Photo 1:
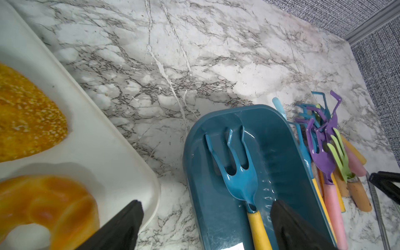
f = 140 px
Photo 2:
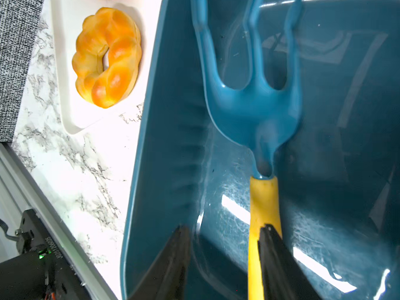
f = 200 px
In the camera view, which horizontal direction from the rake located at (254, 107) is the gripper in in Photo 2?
left

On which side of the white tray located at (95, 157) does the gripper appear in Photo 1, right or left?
right

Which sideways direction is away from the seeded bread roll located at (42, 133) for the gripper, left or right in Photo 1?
right

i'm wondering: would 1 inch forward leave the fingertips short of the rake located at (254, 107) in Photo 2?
Yes

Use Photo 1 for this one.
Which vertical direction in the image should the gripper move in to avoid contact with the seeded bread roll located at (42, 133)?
down

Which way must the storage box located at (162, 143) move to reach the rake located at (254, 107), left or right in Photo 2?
right

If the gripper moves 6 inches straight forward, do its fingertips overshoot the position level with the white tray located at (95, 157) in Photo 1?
Yes

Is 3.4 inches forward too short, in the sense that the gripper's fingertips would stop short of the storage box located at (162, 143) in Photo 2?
No

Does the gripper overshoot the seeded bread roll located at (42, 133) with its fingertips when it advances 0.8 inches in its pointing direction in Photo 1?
No

